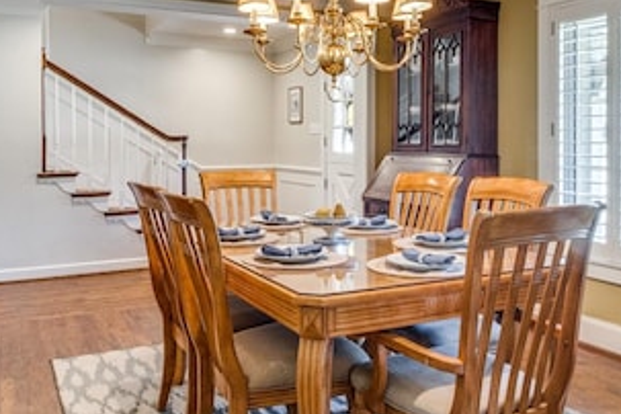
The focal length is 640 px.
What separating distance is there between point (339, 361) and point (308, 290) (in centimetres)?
41

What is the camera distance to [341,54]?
2.86 m

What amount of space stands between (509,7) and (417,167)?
4.21ft

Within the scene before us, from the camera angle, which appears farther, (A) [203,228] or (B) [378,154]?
(B) [378,154]

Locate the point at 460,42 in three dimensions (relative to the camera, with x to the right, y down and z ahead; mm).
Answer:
(1043, -1157, 4413)

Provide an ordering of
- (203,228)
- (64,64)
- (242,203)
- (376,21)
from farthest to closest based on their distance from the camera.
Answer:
(64,64) → (242,203) → (376,21) → (203,228)

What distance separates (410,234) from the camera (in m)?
2.91

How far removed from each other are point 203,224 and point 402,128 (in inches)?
135

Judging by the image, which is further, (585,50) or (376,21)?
(585,50)

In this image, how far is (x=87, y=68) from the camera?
681 centimetres

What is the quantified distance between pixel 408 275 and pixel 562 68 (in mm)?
2588

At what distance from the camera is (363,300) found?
5.98 ft

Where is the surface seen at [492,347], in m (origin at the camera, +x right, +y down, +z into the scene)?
(0.66, 0.50, 2.35)

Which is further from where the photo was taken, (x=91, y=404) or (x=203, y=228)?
(x=91, y=404)

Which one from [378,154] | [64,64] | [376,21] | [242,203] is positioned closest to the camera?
[376,21]

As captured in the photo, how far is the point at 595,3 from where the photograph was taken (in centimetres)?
375

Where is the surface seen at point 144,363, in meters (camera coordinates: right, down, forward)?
(-0.92, 0.86, 3.58)

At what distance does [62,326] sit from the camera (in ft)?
14.3

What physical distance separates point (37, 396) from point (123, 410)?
0.50 m

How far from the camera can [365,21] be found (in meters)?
2.84

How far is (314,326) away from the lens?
1780 mm

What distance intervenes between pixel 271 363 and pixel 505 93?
306cm

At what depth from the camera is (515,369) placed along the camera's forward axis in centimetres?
180
